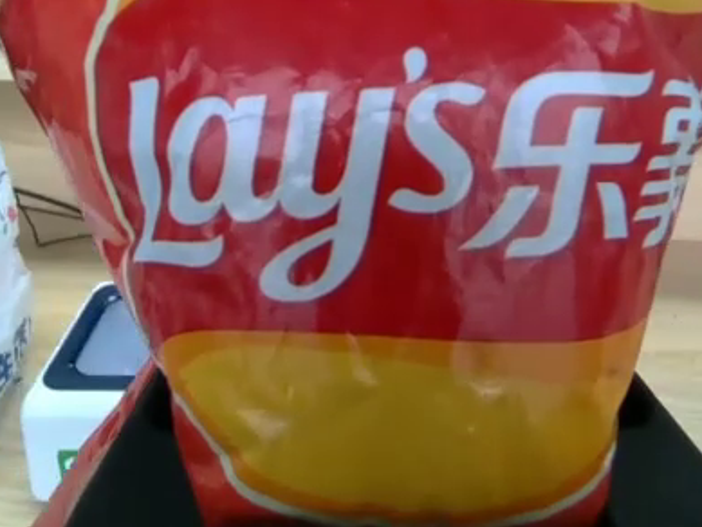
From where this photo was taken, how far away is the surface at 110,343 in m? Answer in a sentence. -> The depth is 0.300 metres.
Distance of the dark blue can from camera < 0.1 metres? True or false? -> There isn't a dark blue can in this view.
